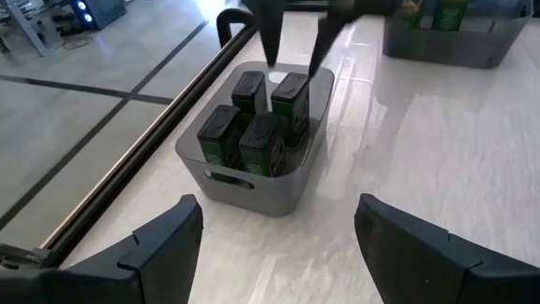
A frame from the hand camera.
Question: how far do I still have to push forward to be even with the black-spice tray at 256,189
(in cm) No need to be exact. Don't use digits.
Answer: nineteen centimetres

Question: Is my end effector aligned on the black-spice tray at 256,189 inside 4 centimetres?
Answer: nope

